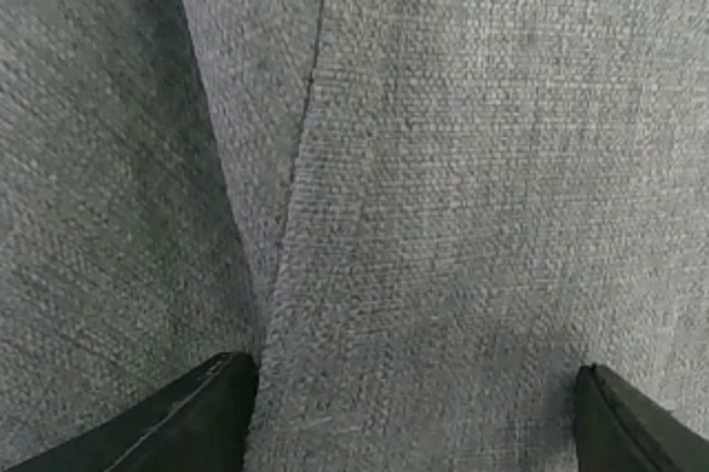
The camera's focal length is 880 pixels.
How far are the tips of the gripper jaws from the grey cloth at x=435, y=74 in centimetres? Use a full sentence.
The distance from the fingertips to the grey cloth at x=435, y=74 is 5.2 centimetres.

